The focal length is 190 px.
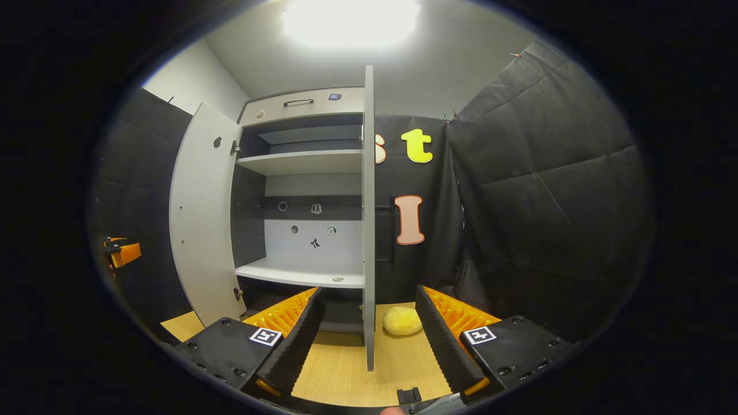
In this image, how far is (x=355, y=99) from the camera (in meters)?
0.188

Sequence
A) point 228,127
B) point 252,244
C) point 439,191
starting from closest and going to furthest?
point 228,127
point 252,244
point 439,191

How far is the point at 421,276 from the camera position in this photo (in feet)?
1.268

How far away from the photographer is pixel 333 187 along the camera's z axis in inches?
10.80

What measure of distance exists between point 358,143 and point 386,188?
0.471ft

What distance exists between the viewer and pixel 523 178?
188 millimetres

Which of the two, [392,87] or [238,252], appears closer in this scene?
[238,252]

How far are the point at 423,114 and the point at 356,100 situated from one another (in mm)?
332

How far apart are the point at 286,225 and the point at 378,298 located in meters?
0.272

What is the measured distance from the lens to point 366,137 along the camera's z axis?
0.305 feet

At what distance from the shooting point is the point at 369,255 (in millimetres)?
91

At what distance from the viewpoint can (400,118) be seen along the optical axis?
412mm

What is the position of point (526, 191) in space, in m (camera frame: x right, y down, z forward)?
(0.213, -0.032, 0.186)

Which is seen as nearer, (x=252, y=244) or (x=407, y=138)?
(x=252, y=244)

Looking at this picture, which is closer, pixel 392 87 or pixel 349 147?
pixel 349 147

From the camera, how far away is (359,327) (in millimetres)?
175

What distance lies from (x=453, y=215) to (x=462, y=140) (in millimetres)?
192

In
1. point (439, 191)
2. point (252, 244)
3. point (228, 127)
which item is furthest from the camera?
point (439, 191)

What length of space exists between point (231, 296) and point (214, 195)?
144 mm

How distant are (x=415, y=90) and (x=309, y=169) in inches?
20.45

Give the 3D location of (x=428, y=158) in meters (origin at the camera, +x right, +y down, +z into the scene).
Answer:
(0.135, -0.143, 0.401)

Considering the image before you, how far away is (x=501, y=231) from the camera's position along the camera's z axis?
0.811 feet

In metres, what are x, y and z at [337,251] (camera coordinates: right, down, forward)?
(-0.050, 0.068, 0.268)
